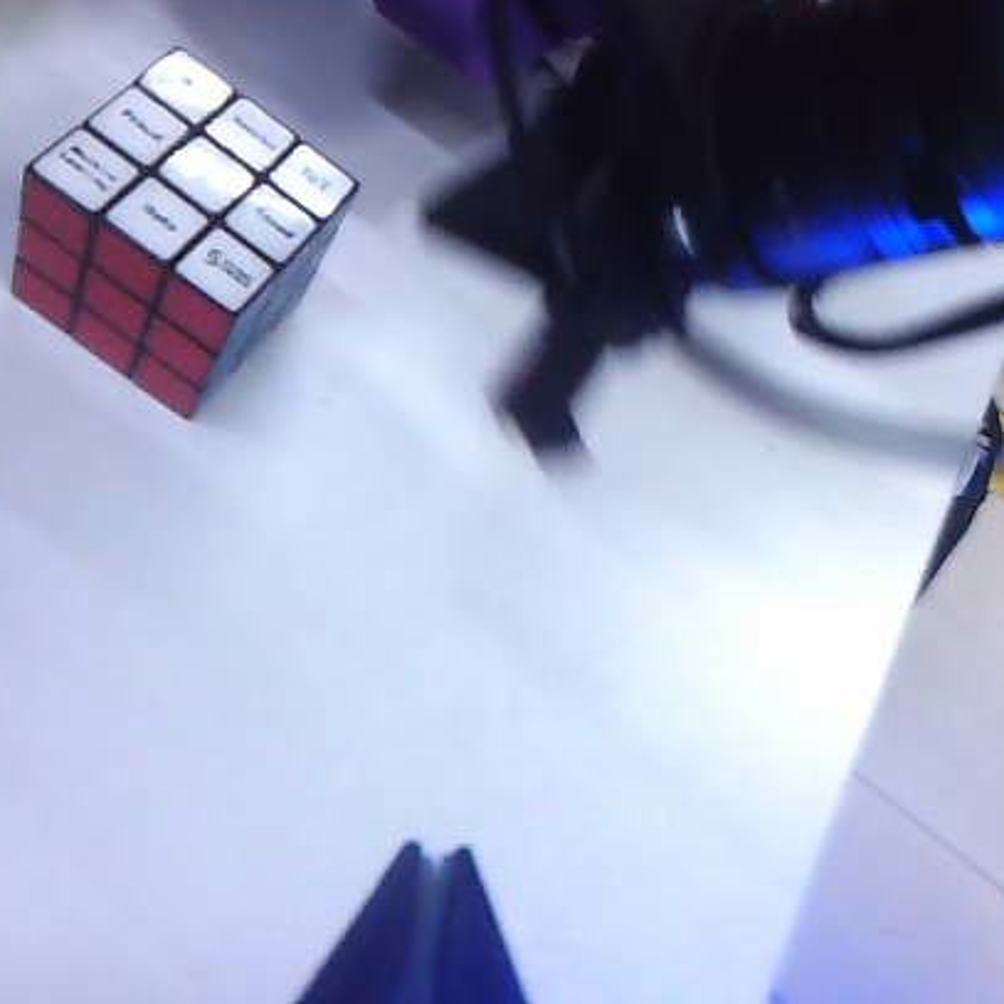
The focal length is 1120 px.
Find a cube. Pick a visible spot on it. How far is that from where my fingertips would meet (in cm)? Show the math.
Where the fingertips would meet: pixel (434, 863), depth: about 9.5 cm
Cube: pixel (181, 220), depth: about 26.2 cm
Ahead = object depth - fingertip depth = 26.2 - 9.5 = 16.7 cm
Right of the fingertips: about -7.5 cm
Down from the fingertips: about -8.3 cm
Distance = sqrt(ahead^2 + right^2 + down^2) = sqrt(16.7^2 + (-7.5)^2 + (-8.3)^2) = 20.1 cm
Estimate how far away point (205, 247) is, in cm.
26.1
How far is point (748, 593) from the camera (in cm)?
36.4
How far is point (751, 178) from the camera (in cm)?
22.5
